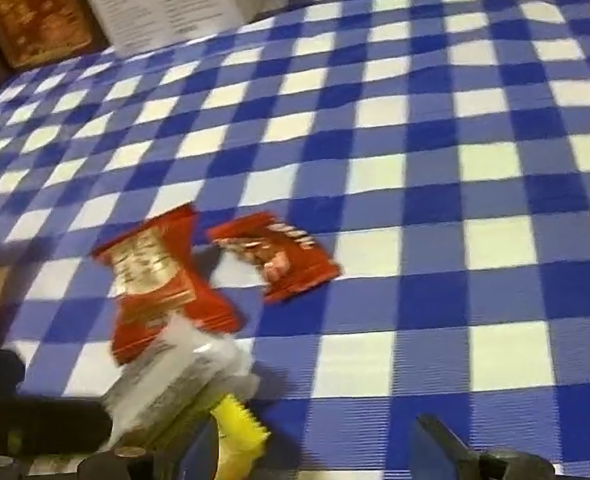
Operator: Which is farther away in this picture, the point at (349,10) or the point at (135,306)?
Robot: the point at (349,10)
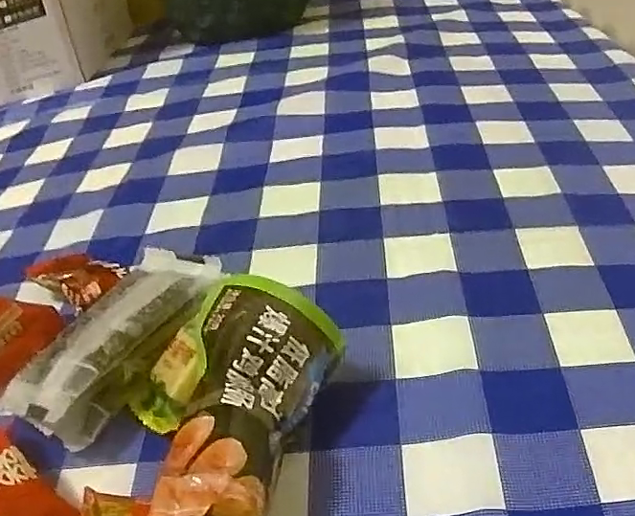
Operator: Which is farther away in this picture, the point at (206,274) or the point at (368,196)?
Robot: the point at (368,196)
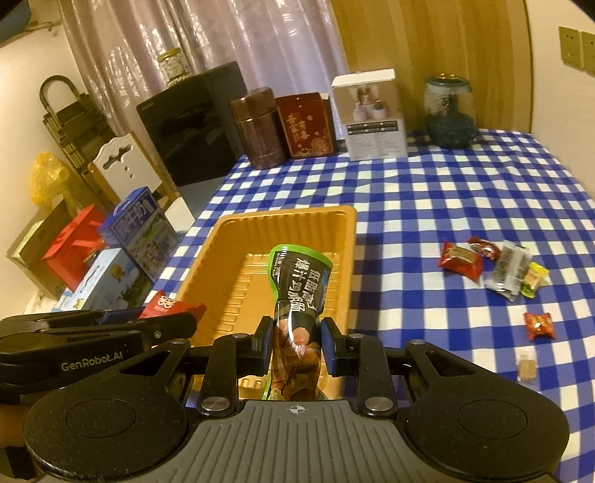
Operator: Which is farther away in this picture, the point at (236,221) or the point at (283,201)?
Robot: the point at (283,201)
